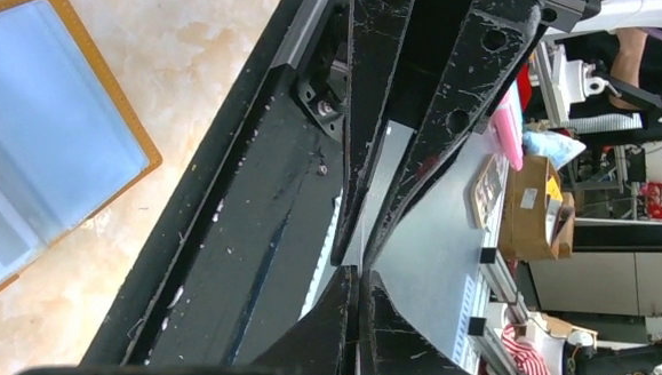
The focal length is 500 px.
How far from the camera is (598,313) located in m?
4.32

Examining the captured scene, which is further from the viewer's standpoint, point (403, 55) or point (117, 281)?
point (117, 281)

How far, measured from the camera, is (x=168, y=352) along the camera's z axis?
29.7cm

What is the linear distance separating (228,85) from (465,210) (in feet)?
1.64

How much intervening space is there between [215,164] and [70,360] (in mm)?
153

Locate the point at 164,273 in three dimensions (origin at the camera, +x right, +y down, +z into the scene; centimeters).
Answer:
(-10.3, 5.4, 30.7)

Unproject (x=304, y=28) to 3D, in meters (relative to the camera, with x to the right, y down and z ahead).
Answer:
(-0.022, -0.134, 0.427)

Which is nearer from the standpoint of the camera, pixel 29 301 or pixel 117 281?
pixel 29 301

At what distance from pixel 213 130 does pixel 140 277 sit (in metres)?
0.11

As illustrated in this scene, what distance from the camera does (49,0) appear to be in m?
0.25

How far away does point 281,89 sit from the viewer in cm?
40.2

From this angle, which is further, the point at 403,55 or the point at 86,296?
the point at 86,296

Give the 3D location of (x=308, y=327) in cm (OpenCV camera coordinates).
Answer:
(-0.4, 2.7, 9.5)

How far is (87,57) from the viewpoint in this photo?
264 millimetres

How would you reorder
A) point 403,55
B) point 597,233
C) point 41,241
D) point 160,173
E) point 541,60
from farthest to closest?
point 597,233 → point 541,60 → point 160,173 → point 41,241 → point 403,55

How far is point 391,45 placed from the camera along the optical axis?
0.561 ft

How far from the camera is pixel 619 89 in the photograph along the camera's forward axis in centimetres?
127.6

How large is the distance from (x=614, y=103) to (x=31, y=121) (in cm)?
156.7

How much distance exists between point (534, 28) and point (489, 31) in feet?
0.05

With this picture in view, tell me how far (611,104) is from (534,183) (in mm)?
1511

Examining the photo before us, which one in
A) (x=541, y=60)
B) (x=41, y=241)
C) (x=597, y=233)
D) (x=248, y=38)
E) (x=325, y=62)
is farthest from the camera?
(x=597, y=233)

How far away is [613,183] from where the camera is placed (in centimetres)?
545.4

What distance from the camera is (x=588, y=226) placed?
4.30 m
